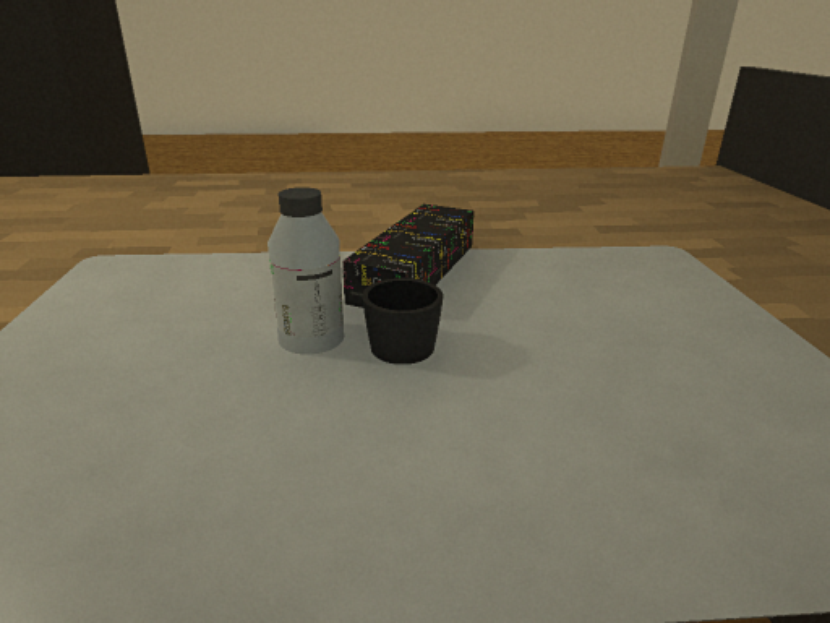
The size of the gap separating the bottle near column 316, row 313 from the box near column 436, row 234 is 36 mm.
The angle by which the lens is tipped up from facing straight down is 63 deg.
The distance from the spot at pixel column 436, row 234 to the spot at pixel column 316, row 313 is 178 mm.
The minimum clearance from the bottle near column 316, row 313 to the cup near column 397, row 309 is 18 mm.
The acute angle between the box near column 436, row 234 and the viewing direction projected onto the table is 23 deg.
